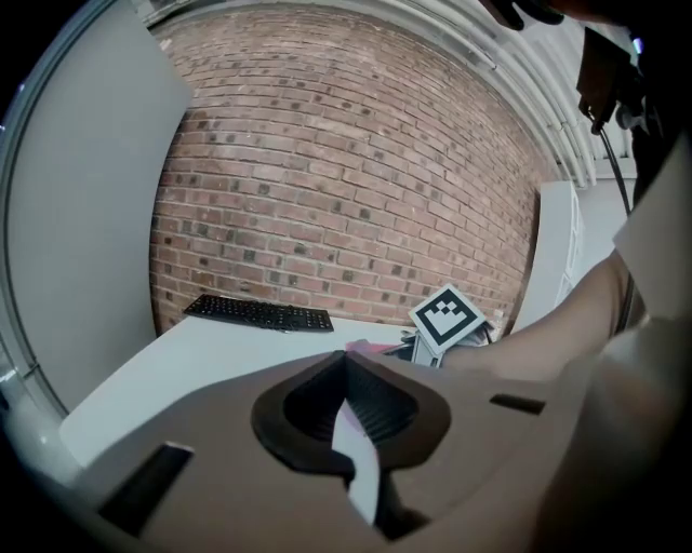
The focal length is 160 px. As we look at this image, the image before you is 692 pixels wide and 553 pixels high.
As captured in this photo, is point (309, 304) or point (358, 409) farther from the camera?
point (309, 304)

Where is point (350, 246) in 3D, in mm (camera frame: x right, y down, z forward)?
(23, -100, 588)

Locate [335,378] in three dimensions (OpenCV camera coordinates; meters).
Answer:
(-0.005, 0.065, 0.091)

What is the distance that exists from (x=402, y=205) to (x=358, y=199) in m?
0.181

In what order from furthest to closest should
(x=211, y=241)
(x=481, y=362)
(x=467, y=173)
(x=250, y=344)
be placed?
(x=467, y=173) → (x=211, y=241) → (x=250, y=344) → (x=481, y=362)

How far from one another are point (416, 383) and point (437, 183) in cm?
78.5

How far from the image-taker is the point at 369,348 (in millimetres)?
258

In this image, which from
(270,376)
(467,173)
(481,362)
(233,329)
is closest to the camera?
(270,376)

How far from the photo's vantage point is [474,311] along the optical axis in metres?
0.143

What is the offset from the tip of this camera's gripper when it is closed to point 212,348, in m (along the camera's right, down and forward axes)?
(-0.302, 0.113, 0.177)

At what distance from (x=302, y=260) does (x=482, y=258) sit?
0.920 m

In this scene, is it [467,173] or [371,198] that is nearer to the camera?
[371,198]

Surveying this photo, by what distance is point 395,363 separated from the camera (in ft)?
0.284

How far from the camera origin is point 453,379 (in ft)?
0.203

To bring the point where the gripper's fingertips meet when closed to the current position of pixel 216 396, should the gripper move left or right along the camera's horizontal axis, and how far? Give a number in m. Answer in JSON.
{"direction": "left", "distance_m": 0.061}

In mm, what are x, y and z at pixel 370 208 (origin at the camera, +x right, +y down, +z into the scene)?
(95, -239, 571)

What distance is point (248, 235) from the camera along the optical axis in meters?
0.512

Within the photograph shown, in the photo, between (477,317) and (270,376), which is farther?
(477,317)

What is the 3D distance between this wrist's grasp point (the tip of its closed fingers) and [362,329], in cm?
48.8

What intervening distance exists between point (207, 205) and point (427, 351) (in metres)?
0.731

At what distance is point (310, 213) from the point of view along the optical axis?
53.7 centimetres

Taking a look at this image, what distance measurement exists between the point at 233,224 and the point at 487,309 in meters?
1.392

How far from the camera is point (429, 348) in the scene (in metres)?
0.152

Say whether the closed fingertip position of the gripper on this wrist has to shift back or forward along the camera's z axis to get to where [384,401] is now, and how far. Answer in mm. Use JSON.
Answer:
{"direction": "back", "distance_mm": 42}

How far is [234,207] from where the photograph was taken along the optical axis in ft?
1.578

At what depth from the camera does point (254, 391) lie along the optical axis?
5.7 cm

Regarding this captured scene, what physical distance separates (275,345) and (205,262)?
421 mm
